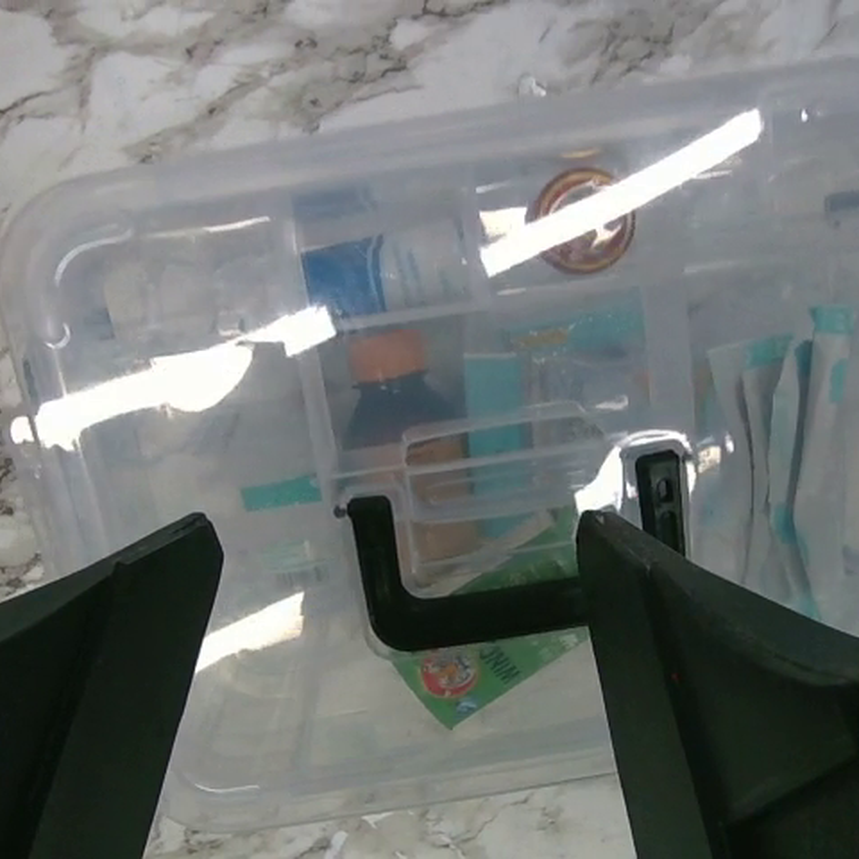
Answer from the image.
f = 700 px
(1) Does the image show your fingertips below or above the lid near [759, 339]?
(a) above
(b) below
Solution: b
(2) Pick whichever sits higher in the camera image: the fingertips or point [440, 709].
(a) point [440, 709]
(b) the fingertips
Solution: b
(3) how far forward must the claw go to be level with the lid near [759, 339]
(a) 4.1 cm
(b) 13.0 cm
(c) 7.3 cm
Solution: a
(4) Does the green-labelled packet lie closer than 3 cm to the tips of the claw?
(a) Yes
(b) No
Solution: b
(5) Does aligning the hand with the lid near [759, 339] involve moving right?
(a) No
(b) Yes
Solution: b
